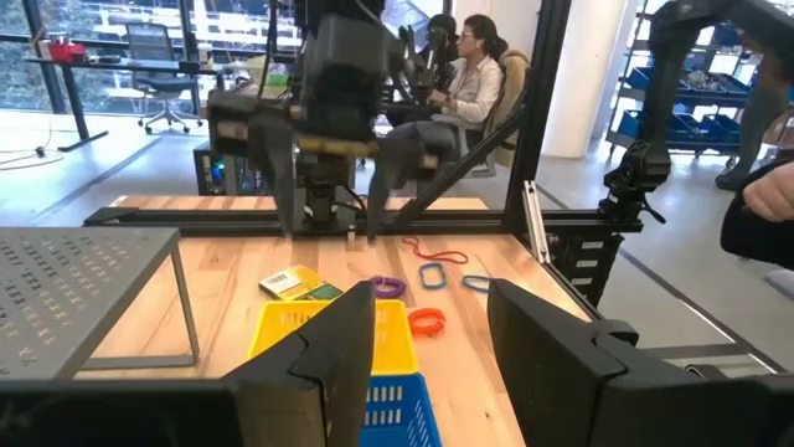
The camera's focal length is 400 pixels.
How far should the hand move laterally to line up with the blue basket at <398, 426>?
0.5 in to the left.

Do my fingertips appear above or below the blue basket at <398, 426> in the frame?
Above.

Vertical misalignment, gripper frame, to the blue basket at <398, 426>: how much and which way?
9.4 in down.

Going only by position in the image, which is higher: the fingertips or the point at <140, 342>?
The fingertips.

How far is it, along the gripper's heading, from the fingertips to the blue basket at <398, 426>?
7.2 in.

